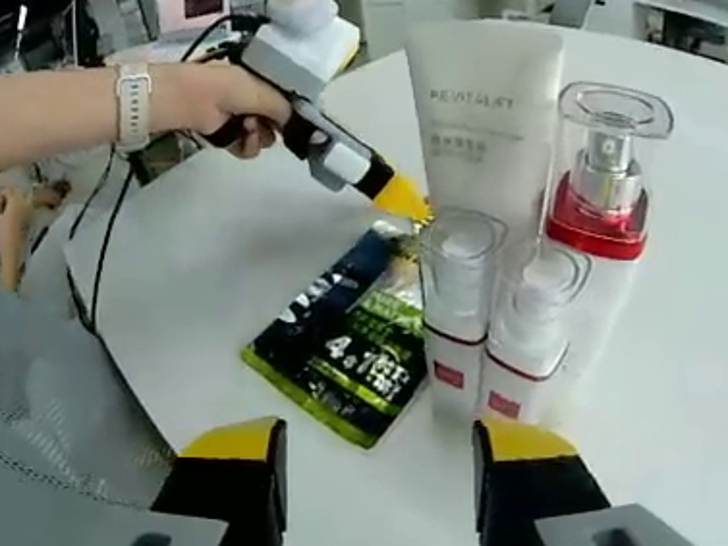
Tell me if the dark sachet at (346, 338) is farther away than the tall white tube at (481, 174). Yes
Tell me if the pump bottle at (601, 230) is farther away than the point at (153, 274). No
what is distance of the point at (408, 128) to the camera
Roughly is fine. 48 centimetres
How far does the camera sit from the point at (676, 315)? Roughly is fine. 22 centimetres
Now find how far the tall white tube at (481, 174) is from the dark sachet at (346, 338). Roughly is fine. 16 centimetres
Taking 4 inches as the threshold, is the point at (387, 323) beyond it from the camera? Yes
